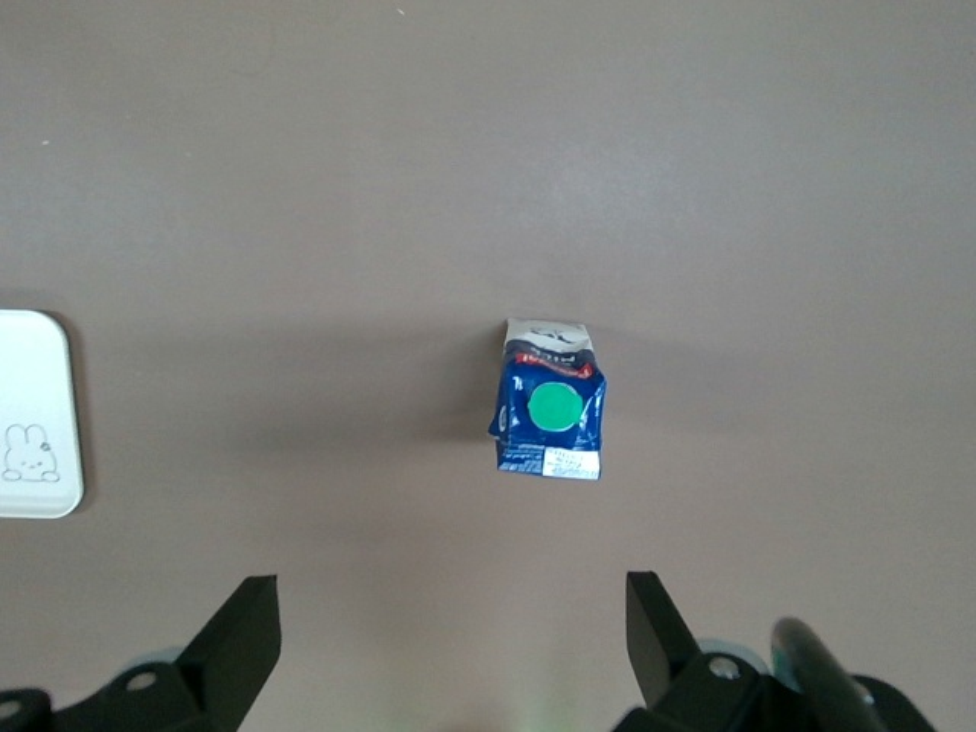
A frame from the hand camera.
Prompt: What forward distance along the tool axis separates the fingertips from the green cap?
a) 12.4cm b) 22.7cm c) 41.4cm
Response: b)

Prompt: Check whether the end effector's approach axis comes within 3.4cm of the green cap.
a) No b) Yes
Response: a)

